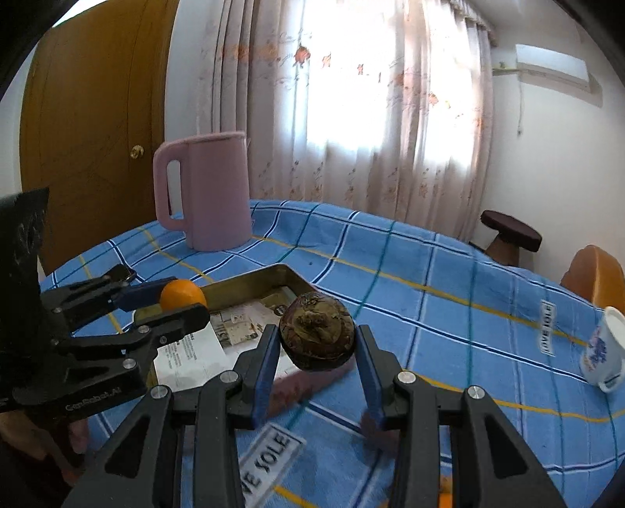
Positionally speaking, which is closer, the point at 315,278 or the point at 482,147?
the point at 315,278

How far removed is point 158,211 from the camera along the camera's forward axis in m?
0.346

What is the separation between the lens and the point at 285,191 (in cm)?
107.7

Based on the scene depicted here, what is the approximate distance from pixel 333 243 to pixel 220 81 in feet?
2.769

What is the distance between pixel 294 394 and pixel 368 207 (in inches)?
53.21

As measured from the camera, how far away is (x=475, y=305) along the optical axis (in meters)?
0.298

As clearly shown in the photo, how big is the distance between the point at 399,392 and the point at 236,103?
1050 mm

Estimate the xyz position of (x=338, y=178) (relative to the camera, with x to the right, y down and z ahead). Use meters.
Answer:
(0.124, -0.475, 1.200)

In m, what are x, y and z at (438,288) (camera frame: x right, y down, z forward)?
(0.185, 0.029, 0.327)

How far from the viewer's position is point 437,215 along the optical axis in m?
1.792

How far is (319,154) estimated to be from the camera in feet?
3.566

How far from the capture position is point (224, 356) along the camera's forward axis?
0.734ft

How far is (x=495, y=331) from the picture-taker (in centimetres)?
25.6

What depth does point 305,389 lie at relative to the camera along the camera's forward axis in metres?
0.184

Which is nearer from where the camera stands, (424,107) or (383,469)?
(383,469)

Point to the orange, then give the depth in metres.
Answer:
(183,293), 0.143 metres

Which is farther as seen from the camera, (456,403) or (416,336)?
(416,336)

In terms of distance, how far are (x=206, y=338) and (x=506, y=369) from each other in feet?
1.169
